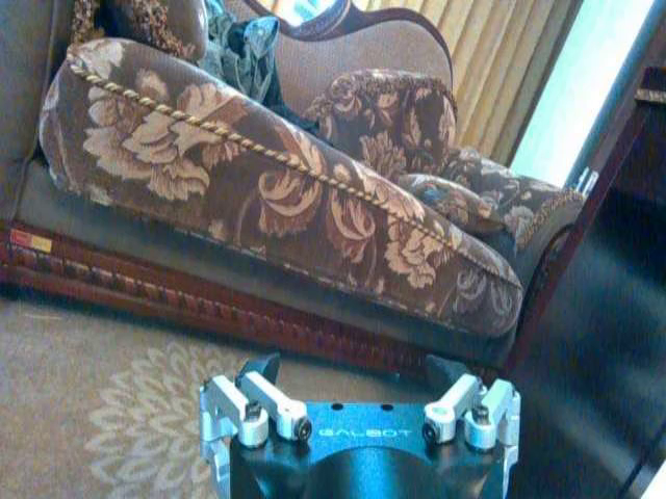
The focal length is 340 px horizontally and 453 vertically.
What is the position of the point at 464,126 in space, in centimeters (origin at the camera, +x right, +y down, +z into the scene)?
(104.3, -78.7, 278.9)

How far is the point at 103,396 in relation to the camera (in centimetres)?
62.3

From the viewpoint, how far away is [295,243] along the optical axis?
0.72 m

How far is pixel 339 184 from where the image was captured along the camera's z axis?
749 millimetres

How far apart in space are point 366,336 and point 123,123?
710 millimetres

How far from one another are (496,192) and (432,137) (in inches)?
14.65

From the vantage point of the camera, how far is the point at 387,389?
3.792ft

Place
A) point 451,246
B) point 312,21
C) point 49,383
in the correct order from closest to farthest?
point 49,383, point 451,246, point 312,21

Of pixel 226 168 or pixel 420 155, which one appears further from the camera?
pixel 420 155

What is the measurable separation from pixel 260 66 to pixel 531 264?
107.2cm

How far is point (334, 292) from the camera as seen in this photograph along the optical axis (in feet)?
2.95

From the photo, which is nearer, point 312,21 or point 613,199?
point 613,199

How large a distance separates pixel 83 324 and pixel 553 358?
955 mm

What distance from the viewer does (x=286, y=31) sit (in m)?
1.51

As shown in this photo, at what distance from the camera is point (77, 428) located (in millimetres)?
561

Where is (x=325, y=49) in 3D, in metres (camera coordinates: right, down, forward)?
(-0.059, -0.711, 1.570)

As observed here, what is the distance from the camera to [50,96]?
0.53m

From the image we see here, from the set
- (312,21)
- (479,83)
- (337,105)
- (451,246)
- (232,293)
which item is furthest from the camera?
(479,83)

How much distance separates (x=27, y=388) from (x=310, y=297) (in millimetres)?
553

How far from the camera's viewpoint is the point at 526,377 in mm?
681

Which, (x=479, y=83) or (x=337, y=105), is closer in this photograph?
(x=337, y=105)

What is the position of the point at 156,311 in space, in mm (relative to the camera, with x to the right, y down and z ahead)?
(-391, 94, 729)

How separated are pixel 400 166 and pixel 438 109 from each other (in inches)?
12.81
